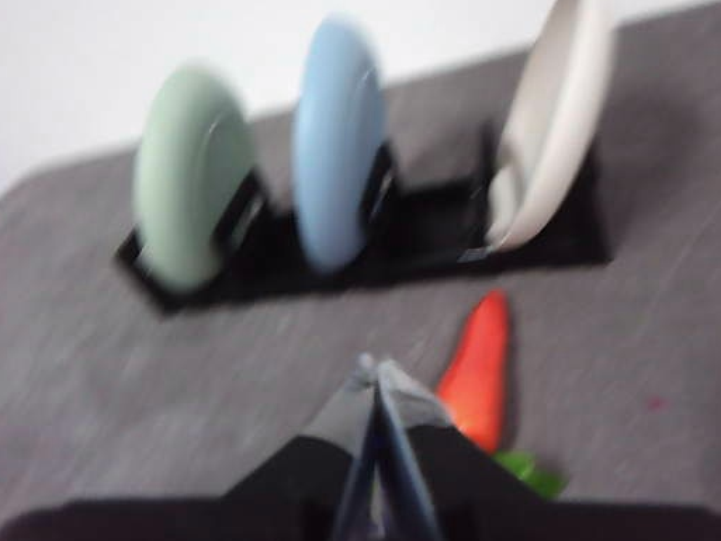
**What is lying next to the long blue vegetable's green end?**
The vegetable is red-orange, not blue; the gripper is next to it.

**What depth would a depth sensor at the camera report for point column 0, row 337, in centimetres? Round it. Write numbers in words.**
sixty-eight centimetres

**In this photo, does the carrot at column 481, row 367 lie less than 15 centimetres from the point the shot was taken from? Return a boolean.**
false

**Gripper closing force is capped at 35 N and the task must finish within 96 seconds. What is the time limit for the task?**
96 seconds

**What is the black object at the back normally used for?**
Holding dishes upright

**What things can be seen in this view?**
Three plates, a black rack, a red-orange vegetable with a green end, gripper fingers

